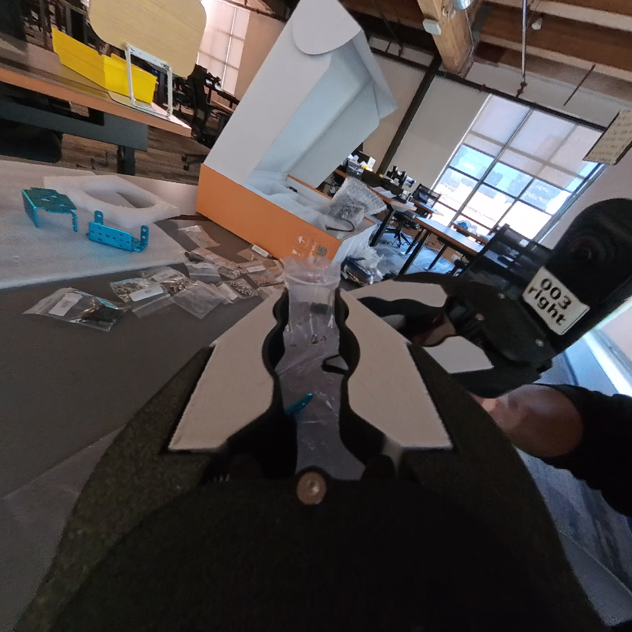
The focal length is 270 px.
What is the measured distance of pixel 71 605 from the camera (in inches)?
1.52

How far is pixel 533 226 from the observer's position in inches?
187.43

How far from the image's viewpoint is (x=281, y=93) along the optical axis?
0.372m

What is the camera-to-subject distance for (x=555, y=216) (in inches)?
177.03

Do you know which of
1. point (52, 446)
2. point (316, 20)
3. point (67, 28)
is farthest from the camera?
point (67, 28)

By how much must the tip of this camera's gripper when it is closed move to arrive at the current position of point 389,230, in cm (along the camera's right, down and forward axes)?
(125.7, -145.2, 439.9)

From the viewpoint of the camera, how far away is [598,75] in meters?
3.643

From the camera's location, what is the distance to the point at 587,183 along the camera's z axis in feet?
13.562

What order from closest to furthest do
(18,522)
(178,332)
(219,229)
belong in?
(18,522) → (178,332) → (219,229)

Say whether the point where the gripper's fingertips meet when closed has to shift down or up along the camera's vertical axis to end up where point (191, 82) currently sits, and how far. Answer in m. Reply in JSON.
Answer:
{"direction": "up", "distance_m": 3.043}

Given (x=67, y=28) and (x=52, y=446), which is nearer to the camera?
(x=52, y=446)

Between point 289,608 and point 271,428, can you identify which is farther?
point 271,428

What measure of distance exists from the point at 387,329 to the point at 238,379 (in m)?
0.057

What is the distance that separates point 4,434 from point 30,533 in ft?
0.200

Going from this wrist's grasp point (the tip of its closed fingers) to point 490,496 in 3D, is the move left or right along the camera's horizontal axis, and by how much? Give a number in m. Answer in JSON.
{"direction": "right", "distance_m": 0.036}

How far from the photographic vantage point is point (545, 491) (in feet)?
4.640

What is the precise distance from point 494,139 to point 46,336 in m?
6.475

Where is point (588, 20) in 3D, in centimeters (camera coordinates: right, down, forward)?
(302.5, -327.4, 294.1)

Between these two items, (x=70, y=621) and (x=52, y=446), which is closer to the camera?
(x=70, y=621)

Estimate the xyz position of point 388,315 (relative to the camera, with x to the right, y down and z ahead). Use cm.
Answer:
(5.2, 0.0, 19.0)

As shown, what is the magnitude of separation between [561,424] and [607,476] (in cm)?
7.0

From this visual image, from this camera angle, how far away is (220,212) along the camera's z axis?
1.604ft

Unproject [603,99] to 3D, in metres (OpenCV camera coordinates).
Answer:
(4.093, -3.072, 3.770)

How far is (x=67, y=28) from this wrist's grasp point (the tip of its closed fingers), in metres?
5.920

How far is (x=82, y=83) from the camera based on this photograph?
930mm

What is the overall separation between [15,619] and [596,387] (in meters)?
3.657

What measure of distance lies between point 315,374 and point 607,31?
5730 mm
